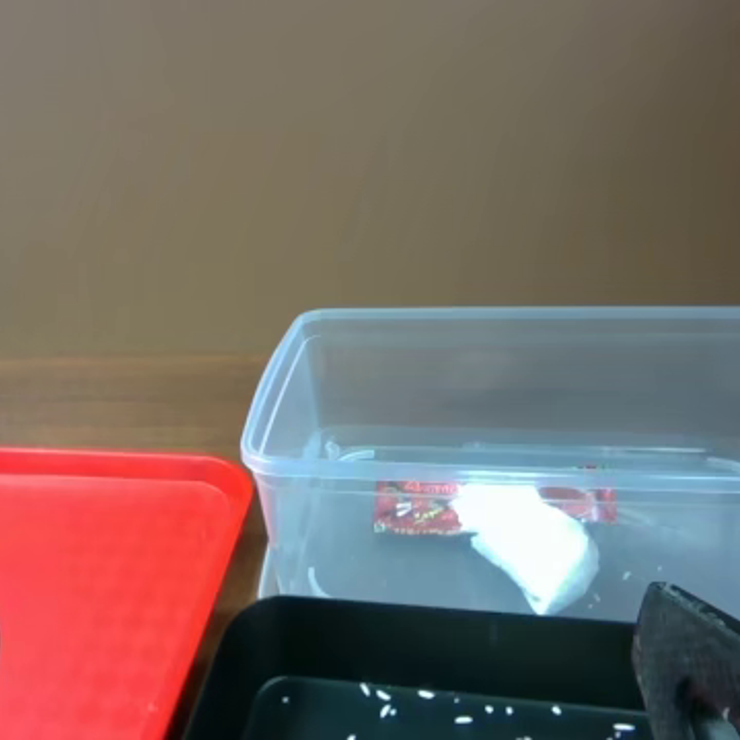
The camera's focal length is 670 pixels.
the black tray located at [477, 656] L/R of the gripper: right
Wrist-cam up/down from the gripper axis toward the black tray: down
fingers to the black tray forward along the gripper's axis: 14 cm
